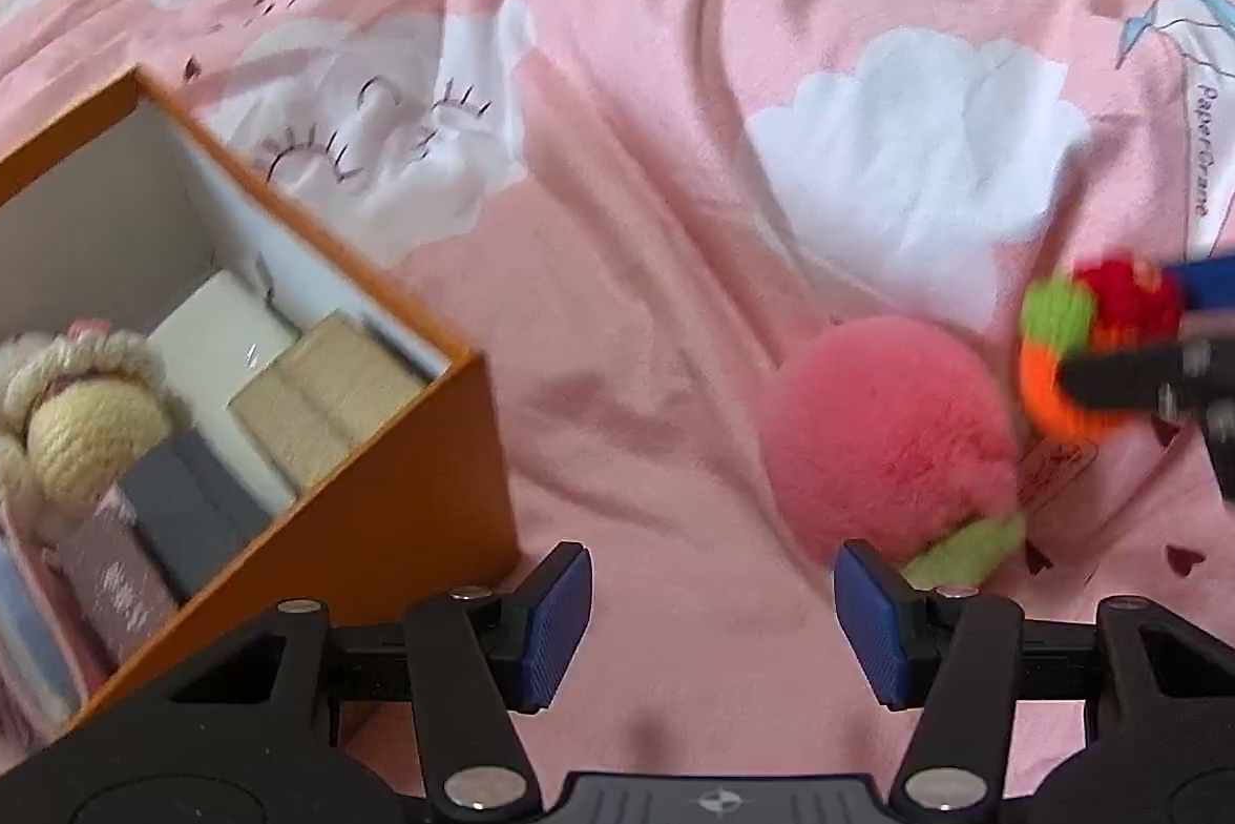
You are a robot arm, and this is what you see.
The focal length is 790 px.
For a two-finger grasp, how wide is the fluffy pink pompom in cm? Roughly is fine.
8 cm
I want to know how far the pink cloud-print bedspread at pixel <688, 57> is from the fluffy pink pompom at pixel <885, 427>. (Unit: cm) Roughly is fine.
16 cm
